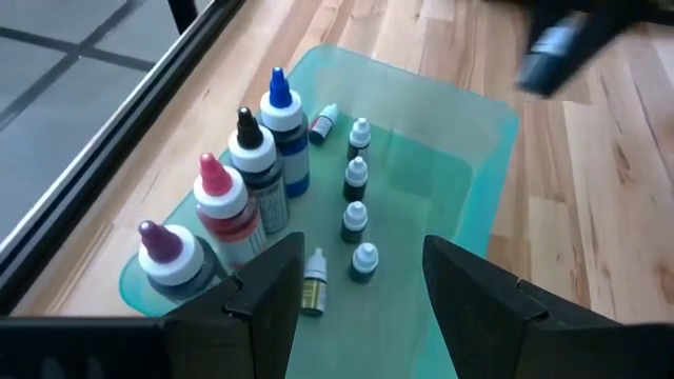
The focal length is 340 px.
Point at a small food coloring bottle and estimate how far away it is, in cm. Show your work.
Pixel: (314, 287)
Edge pixels: (312, 316), (319, 248)
Size in the image = √((319 − 312)² + (316 − 248)²) = 68 px
True size ≈ 5.1 cm
Depth = focal length × true size ÷ size in the image = 340 × 5.1 ÷ 68 = 25.5 cm
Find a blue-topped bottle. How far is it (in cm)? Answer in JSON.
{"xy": [284, 120], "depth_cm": 22.5}
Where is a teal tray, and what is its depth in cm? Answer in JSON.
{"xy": [443, 131], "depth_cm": 32.1}
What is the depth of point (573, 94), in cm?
38.9
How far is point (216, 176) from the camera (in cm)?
17.8
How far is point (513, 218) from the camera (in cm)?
29.6
